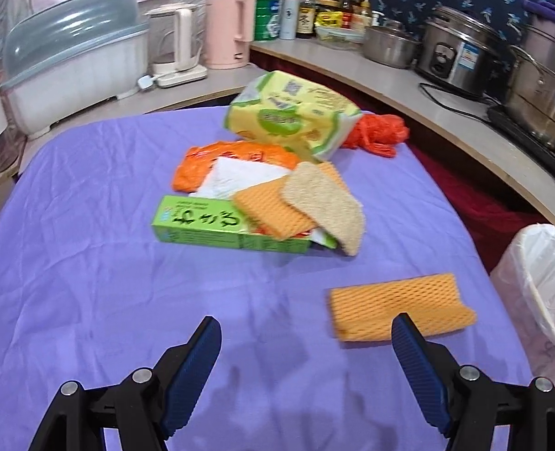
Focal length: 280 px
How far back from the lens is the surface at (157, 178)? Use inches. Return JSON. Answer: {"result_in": 13.0}
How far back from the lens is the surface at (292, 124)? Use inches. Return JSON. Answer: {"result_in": 12.5}
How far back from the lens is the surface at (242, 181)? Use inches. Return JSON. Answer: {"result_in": 11.5}
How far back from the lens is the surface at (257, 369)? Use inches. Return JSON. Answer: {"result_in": 7.5}
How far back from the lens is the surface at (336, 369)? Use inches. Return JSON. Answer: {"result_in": 7.6}
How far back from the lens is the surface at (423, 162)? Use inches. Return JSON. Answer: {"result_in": 22.5}
